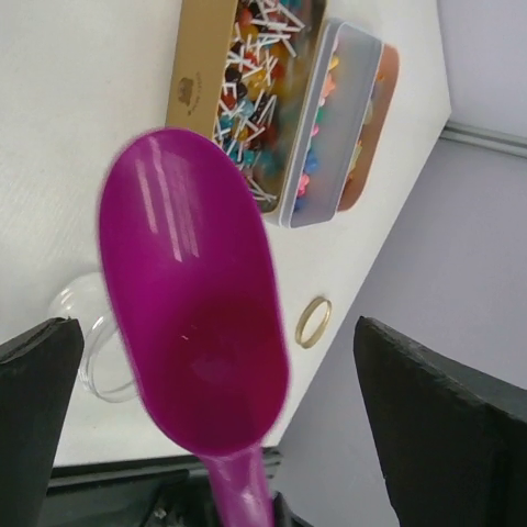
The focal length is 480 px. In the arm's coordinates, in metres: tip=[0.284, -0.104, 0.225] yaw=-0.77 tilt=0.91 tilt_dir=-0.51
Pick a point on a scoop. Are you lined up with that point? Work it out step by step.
Scoop: pixel (184, 255)
Going straight down, the gripper lands at: (161, 296)
Offset right in the picture ≈ 0.010 m
Offset up in the picture ≈ 0.013 m
Picture right, in the arm's axes = (cos(yaw), sin(yaw)) = (cos(-0.77), sin(-0.77)) = (0.718, -0.696)
Picture up, in the arm's axes = (-sin(yaw), cos(yaw)) = (0.696, 0.718)
Move = offset right × picture right + offset up × picture up = 0.010 × (0.718, -0.696) + 0.013 × (0.696, 0.718) = (0.016, 0.002) m
Goal = tip + move = (0.284, -0.104) + (0.016, 0.002) = (0.300, -0.102) m
Length of the move = √(0.016² + 0.002²) = 0.016 m
Lined up (within 0.02 m)? 0.016 < 0.02, so yes
